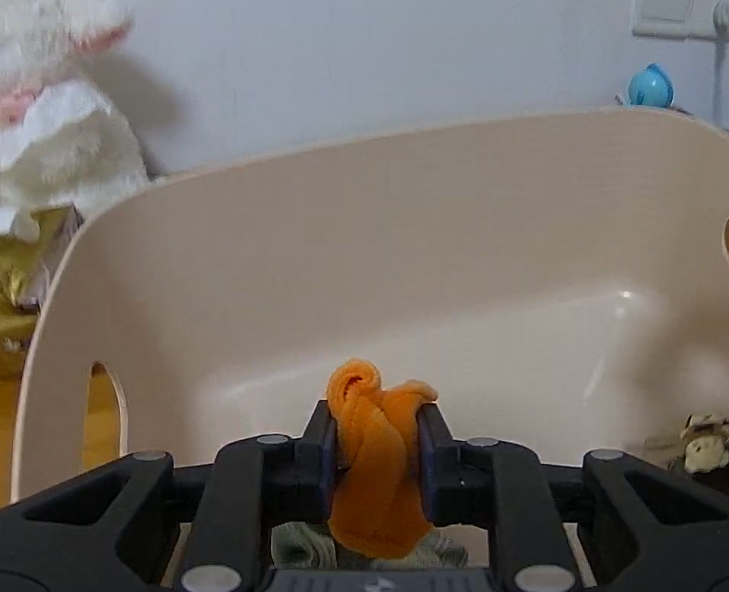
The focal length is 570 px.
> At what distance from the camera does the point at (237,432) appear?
26.6 cm
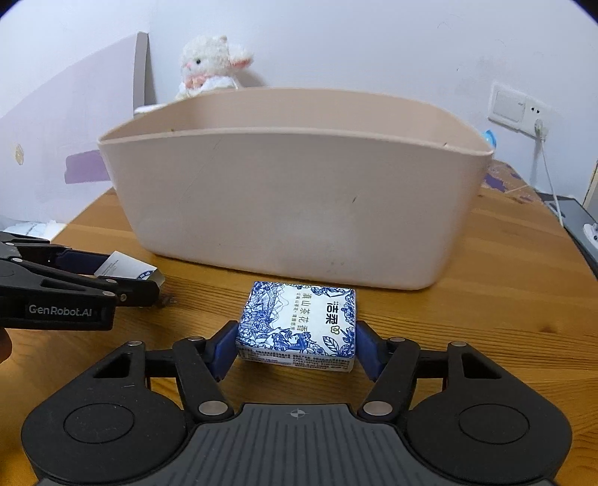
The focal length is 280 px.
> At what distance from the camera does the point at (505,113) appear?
41.1 cm
